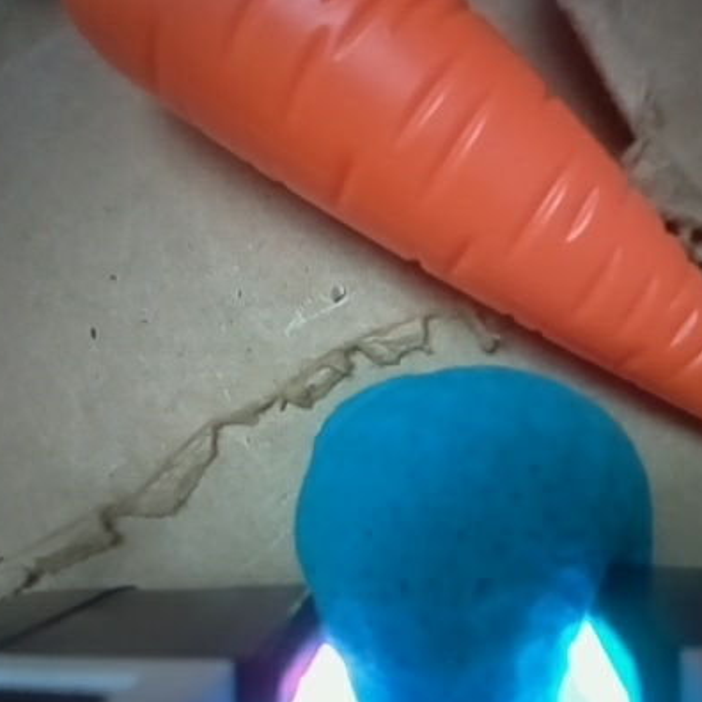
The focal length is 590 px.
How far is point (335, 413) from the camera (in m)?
0.07
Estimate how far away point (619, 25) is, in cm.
6.5
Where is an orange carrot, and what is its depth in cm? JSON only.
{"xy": [373, 96], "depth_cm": 5.3}
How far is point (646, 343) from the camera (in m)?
0.06
